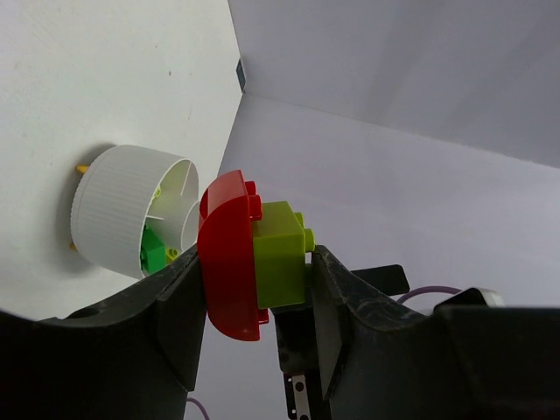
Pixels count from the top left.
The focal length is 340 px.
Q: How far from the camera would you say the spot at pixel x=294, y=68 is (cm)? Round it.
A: 79 cm
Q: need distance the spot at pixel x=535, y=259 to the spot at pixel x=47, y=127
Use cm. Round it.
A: 105 cm
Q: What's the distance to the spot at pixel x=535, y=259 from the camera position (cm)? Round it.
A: 86 cm
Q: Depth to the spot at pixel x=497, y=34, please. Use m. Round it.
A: 0.55 m
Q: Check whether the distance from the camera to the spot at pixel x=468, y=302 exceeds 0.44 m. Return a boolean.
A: false
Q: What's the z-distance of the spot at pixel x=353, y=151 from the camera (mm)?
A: 925 mm
